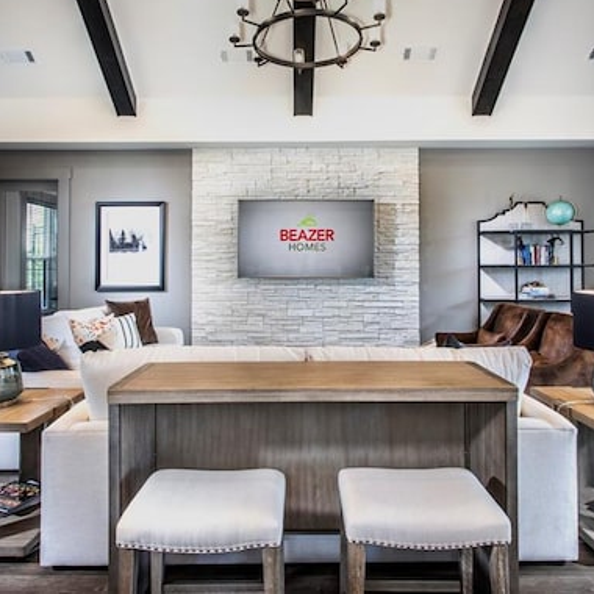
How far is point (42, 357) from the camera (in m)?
3.402
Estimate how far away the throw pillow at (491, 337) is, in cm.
502.3
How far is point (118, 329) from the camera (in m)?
4.176
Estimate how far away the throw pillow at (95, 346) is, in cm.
341.8
